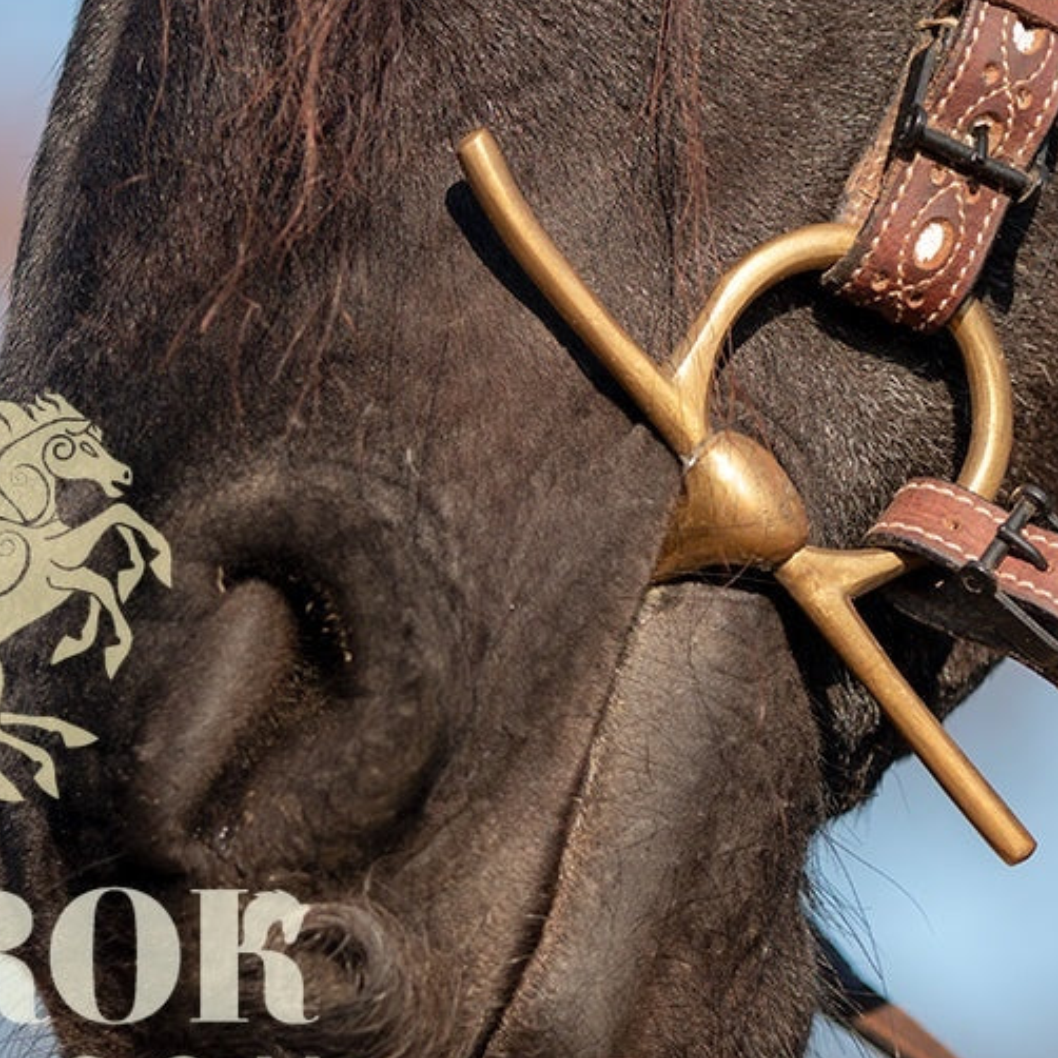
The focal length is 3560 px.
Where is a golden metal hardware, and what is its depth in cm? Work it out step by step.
Position in the image: (751, 477)
Edges: (483, 129), (1029, 852)
Apparent span = √((1029 − 483)² + (852 − 129)²) = 906 px
Real span ≈ 16.0 cm
Depth = focal length × real span ÷ apparent span = 3560 × 16.0 ÷ 906 = 62.9 cm
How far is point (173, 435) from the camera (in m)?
0.604
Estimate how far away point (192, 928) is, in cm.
59.3
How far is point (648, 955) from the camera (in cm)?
62.7
